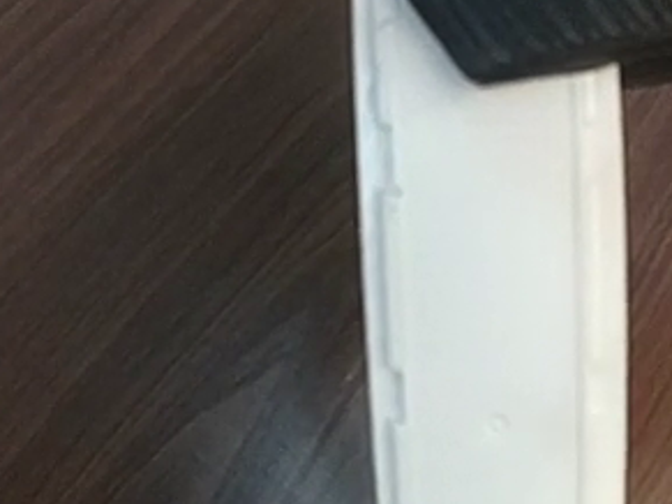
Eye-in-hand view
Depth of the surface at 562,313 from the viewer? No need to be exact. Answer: Its depth is about 8 cm.
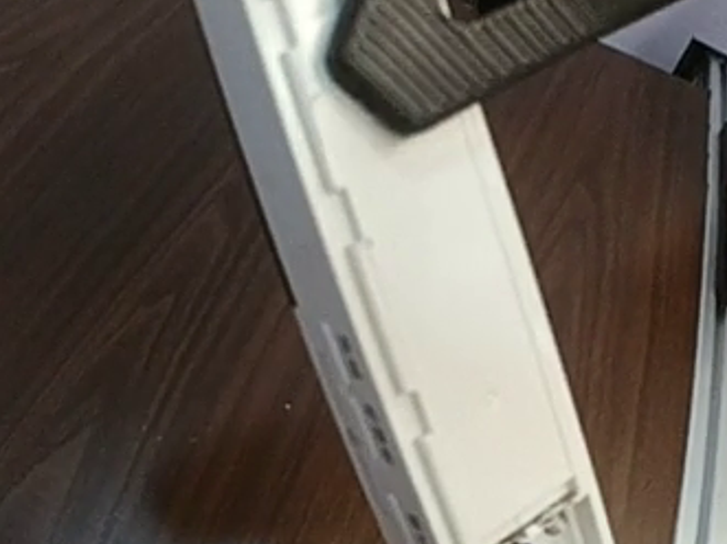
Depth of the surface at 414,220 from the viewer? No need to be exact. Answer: Its depth is about 9 cm.
